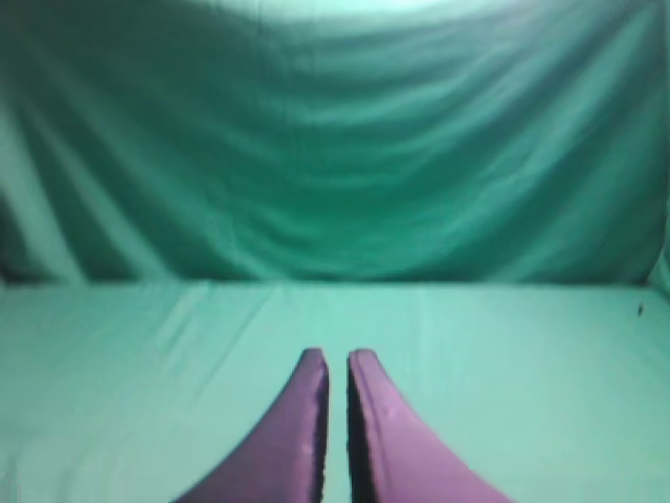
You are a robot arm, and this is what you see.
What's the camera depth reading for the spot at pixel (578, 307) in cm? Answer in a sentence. I'd say 64.6 cm.
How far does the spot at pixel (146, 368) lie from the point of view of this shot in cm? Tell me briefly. Depth: 62.7 cm.
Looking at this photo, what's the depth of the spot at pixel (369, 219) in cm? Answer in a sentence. That's 76.3 cm.
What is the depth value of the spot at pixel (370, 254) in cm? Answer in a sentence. I'd estimate 78.6 cm.
